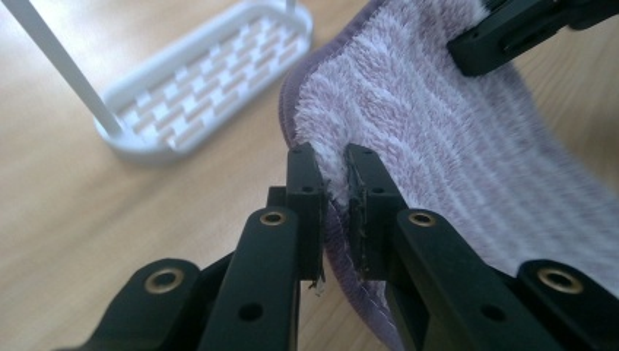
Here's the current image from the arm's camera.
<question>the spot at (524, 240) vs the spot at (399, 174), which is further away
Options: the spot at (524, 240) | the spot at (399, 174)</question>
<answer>the spot at (524, 240)</answer>
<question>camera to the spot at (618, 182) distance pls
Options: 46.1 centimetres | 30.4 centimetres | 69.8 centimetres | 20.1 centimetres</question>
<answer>20.1 centimetres</answer>
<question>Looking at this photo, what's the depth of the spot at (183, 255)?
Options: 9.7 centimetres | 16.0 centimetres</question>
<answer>16.0 centimetres</answer>
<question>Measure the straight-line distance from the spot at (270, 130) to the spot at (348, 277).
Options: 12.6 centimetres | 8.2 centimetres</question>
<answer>12.6 centimetres</answer>
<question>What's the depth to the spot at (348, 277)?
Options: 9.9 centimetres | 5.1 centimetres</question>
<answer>9.9 centimetres</answer>
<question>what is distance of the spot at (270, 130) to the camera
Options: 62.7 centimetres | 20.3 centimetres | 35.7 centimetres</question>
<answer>20.3 centimetres</answer>
